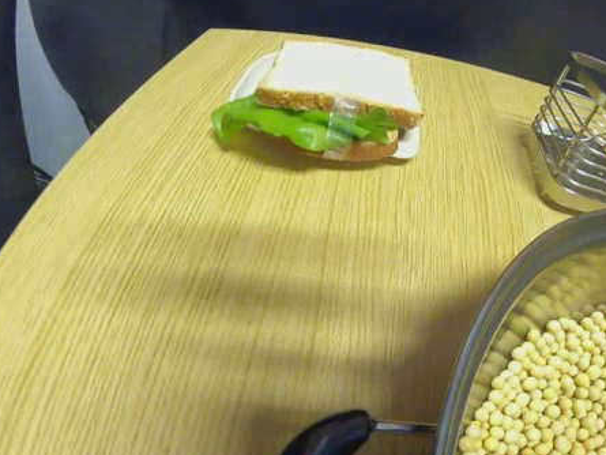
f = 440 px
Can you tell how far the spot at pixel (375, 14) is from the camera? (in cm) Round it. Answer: about 49 cm
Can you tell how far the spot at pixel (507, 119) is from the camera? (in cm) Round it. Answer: about 36 cm
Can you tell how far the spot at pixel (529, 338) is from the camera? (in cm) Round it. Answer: about 18 cm
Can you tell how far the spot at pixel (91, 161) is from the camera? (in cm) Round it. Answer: about 27 cm
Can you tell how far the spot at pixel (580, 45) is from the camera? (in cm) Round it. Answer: about 43 cm
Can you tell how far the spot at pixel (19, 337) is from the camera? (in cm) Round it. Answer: about 17 cm
